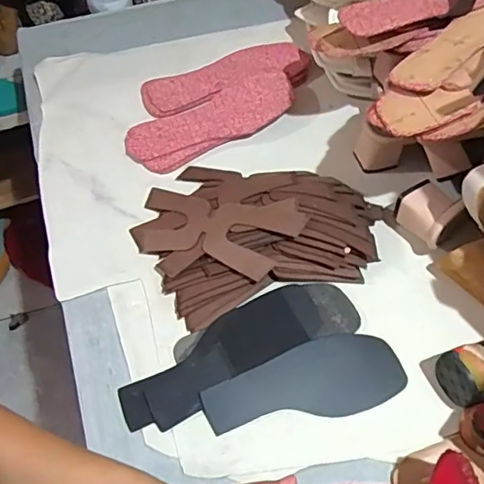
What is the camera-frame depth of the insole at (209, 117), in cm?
73.0
